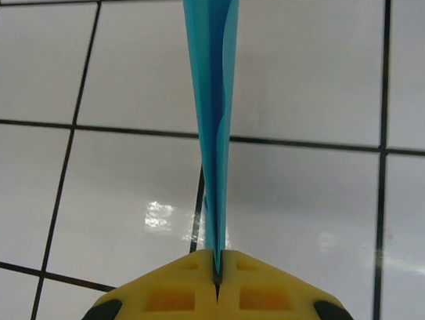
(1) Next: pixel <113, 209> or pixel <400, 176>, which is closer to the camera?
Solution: Pixel <400, 176>
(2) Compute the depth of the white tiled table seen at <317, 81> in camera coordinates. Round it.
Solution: About 18 cm
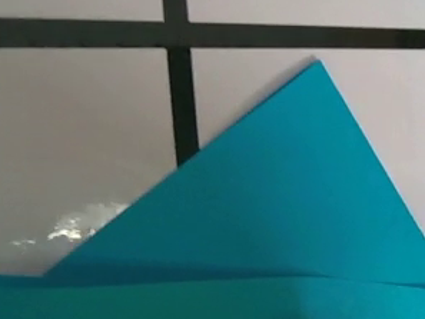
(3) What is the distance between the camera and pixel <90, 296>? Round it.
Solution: About 8 cm
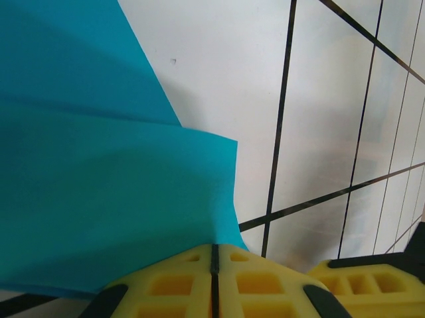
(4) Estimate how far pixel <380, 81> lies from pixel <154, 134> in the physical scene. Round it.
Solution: About 19 cm
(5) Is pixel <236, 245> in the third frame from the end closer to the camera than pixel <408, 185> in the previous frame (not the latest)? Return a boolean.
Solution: False
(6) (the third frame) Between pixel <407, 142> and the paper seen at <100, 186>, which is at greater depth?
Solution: Pixel <407, 142>
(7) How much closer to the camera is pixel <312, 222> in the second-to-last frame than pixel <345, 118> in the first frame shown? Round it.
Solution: 8 cm
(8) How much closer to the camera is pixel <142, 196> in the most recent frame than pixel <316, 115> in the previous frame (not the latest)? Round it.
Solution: 3 cm
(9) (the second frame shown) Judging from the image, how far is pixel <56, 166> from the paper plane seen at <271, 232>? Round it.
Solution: About 3 cm
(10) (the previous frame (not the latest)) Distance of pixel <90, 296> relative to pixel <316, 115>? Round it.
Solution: About 5 cm
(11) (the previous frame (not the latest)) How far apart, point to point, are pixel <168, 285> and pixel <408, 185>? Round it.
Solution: About 5 cm
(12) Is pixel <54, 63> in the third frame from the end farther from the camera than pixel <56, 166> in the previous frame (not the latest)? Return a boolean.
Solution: True
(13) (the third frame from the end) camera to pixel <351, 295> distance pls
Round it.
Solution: About 16 cm
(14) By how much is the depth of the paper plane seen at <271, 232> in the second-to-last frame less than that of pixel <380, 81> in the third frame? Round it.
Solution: 10 cm
